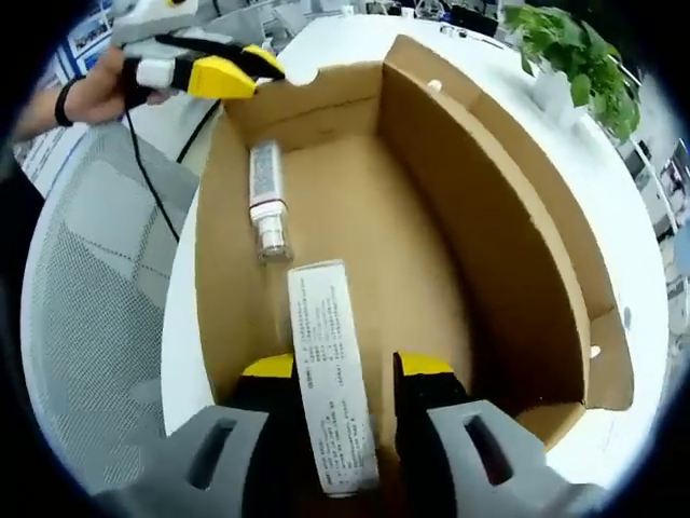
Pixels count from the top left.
Input: Say how far the point at [473, 367] is from the open brown cardboard shoe box located at [491, 216]. (in centimetres) A rough figure will do. Number only.
Output: 11
Input: What depth does the camera see the long white printed carton located at [323, 324] at? (in centimetres) A rough figure will do. Number only.
Output: 9
Input: How distant is the silver-white tube located at [266, 200] from the long white printed carton located at [323, 324]? (in centimetres) A rough figure will do. Number only.
Output: 12
Input: At what distance from the camera does the point at [278, 104] appear? (in centimetres) A rough figure will do. Number only.
Output: 16
Input: Identify the one closer to the camera: the silver-white tube located at [266, 200] or the open brown cardboard shoe box located at [491, 216].
Output: open brown cardboard shoe box
